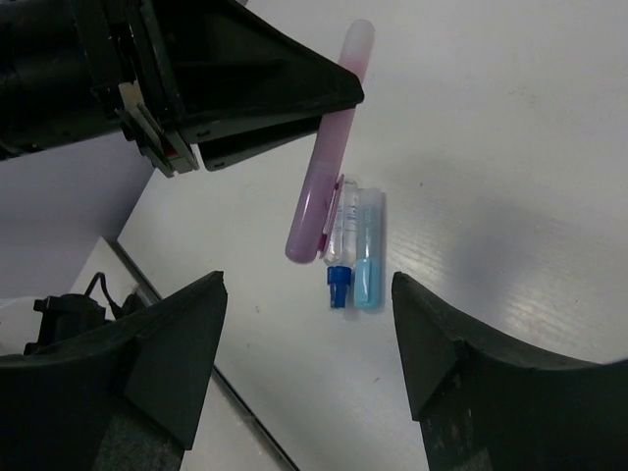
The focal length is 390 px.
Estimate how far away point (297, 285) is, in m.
0.407
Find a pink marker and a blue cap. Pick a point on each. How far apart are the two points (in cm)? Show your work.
Pink marker: at (308, 237), depth ≈ 16.2 cm
Blue cap: at (339, 275), depth ≈ 35.2 cm
Gap in the image plane ≈ 4.2 cm
Depth gap = 35.2 − 16.2 = 19.0 cm
Straight-line distance = √(gap in the image plane² + depth gap²) = √(4.2² + 19.0²) = 19.5 cm
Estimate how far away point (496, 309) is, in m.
0.287
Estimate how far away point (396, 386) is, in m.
0.312
